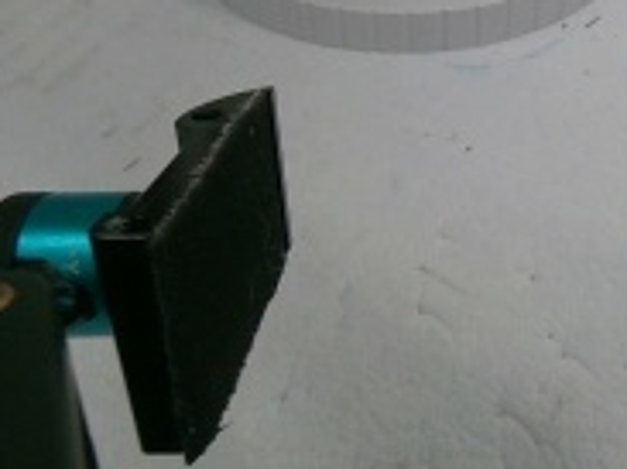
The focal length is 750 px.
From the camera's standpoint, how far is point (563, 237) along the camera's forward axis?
0.174 m

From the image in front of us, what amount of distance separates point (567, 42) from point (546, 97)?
0.083ft

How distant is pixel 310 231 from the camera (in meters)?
0.186

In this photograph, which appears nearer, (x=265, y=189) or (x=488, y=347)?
(x=265, y=189)

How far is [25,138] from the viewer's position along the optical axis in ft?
0.715

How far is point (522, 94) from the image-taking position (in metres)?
0.203

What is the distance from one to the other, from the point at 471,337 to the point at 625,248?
44 millimetres

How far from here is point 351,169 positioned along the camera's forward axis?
19.6 cm

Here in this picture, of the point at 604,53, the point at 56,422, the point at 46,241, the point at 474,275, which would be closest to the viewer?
the point at 56,422

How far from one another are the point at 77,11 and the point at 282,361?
0.144m

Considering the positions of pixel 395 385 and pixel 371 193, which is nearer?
pixel 395 385

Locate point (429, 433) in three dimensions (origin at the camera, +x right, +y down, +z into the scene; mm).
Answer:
(24, 40, 152)

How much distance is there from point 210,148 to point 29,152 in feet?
0.448

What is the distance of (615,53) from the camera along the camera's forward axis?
0.208 meters

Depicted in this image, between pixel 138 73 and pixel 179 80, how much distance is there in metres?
0.013

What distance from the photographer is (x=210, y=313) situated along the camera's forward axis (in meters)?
0.090

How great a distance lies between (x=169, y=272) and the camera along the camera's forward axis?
81 mm

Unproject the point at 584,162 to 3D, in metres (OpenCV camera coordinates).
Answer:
(0.071, -0.019, 0.186)

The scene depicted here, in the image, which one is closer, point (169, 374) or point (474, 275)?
point (169, 374)

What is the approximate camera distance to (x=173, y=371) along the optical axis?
0.081m

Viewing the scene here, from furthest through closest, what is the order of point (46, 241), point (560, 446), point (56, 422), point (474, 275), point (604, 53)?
point (604, 53) > point (474, 275) > point (560, 446) > point (46, 241) > point (56, 422)

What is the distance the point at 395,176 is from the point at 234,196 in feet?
0.330

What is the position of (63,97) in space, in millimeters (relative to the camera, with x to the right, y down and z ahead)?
(-69, -39, 226)
